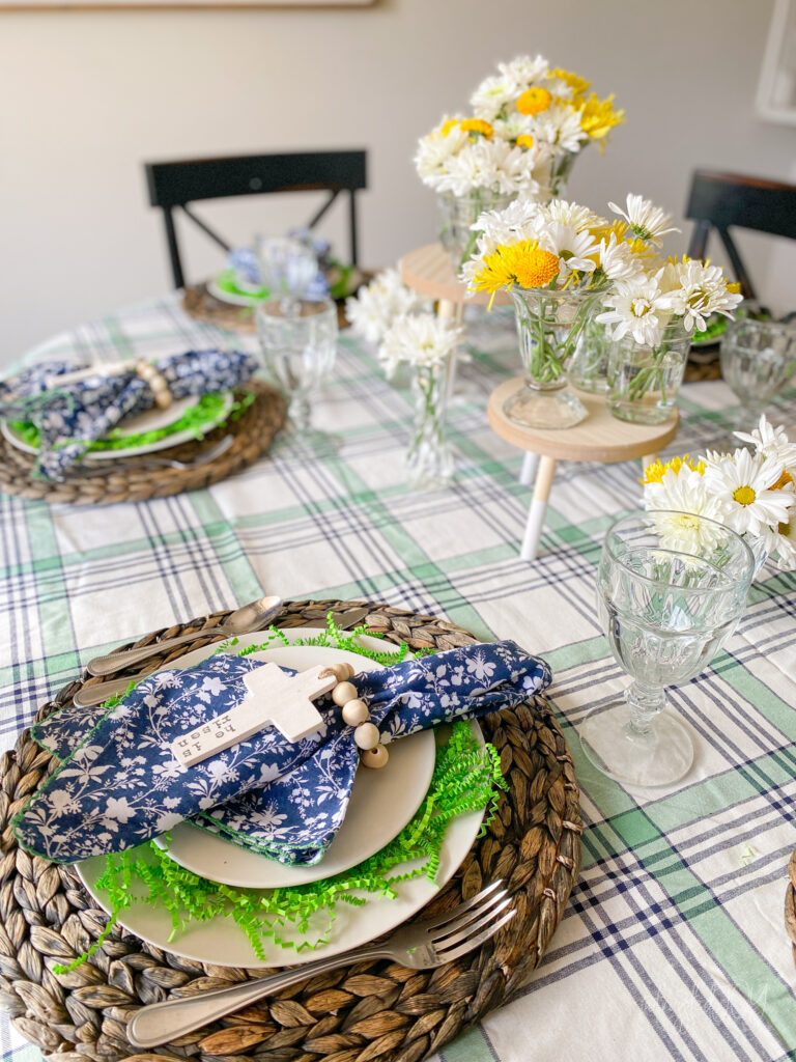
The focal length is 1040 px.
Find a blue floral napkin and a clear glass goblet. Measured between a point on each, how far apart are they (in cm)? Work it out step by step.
Blue floral napkin: pixel (248, 773), depth: about 55.6 cm
Clear glass goblet: pixel (660, 633), depth: about 59.5 cm
Gap in the image plane: about 24.1 cm
Depth gap = 59.5 - 55.6 = 3.9 cm
Distance = sqrt(gap in the image plane^2 + depth gap^2) = sqrt(24.1^2 + 3.9^2) = 24.4 cm
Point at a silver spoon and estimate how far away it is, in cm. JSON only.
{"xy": [225, 629], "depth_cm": 70.1}
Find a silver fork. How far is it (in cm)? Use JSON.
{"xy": [395, 947], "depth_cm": 52.2}
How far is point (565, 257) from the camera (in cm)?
68.6
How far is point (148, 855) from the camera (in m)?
0.549
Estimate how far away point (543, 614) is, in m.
0.780
